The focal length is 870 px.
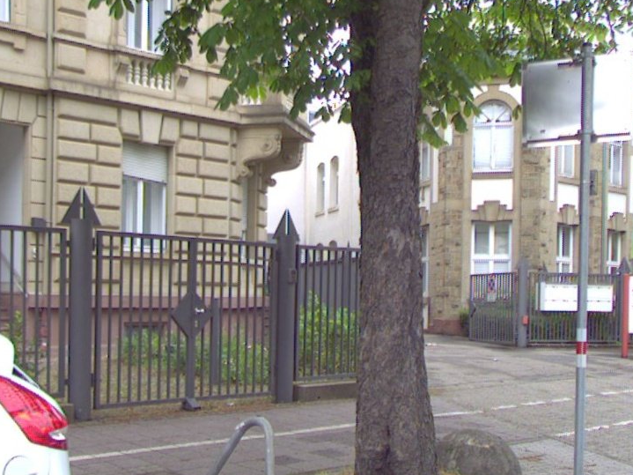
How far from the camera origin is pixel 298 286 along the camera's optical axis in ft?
36.6

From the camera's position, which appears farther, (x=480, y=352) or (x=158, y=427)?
(x=480, y=352)

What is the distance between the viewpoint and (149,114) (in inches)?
646

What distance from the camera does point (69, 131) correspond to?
15.2 metres

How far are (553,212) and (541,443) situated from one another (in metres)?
18.6

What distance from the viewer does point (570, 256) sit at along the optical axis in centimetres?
2783

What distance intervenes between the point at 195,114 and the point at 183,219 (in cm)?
202

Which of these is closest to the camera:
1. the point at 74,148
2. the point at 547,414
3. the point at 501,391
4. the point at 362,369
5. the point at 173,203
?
the point at 362,369

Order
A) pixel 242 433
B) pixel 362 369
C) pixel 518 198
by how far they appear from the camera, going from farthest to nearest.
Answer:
1. pixel 518 198
2. pixel 242 433
3. pixel 362 369

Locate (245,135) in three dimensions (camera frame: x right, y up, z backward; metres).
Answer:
(-1.49, 2.02, -18.10)

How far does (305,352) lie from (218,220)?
657 centimetres

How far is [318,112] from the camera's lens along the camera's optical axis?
6974mm

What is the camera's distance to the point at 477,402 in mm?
11723

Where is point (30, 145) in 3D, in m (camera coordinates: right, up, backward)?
(-4.98, 1.53, -14.96)

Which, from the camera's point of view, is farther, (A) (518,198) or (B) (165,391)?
(A) (518,198)

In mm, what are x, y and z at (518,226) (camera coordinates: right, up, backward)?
(5907, 264, -26340)

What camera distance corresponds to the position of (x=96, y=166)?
15.6 m

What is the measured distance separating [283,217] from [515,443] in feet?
13.2

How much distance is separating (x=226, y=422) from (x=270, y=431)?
0.62 m

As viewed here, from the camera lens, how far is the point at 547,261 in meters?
26.0

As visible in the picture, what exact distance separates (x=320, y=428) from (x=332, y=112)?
3521 mm

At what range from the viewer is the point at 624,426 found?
1028 cm
